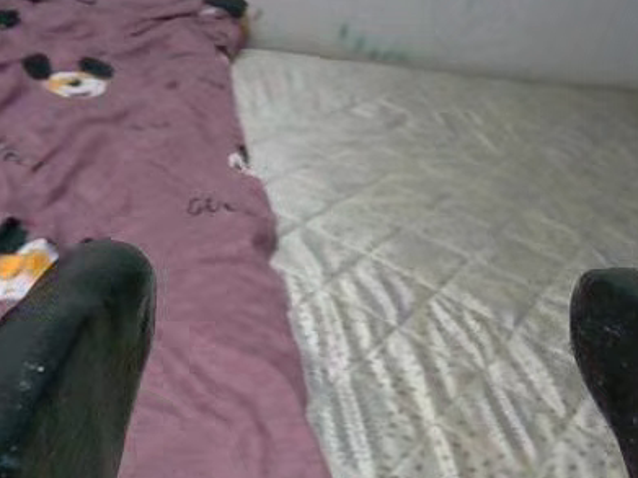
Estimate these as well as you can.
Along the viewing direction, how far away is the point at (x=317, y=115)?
114.4cm
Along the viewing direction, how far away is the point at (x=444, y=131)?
118.3cm
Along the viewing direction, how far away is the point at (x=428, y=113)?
124.7cm
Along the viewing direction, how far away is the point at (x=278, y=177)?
93.1cm
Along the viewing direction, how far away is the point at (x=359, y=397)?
60.9cm
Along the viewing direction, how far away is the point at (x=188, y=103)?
102.8cm
